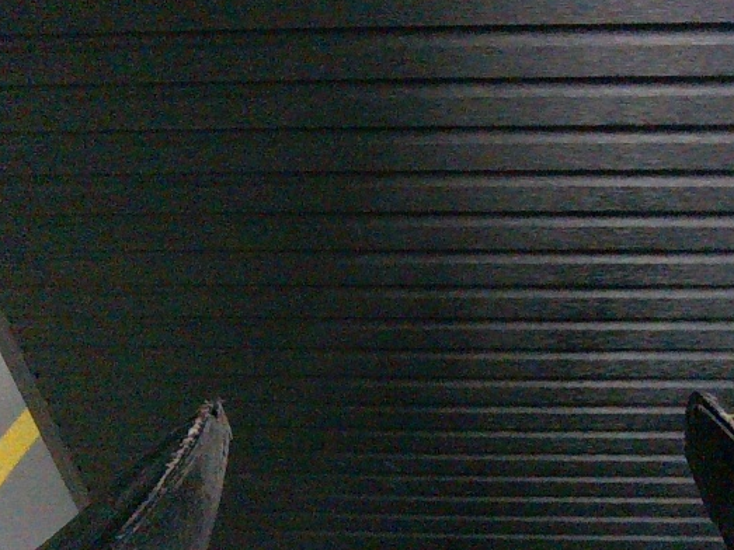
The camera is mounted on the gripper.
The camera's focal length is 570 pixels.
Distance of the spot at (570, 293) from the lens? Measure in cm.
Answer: Around 31.3 cm.
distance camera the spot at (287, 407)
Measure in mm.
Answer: Around 368 mm.
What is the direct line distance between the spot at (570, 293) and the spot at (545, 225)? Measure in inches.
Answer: Around 1.8 in.
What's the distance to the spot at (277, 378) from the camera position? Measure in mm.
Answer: Around 358 mm.
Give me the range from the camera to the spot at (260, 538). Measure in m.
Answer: Around 0.437 m.
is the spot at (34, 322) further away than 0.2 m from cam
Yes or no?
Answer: Yes.
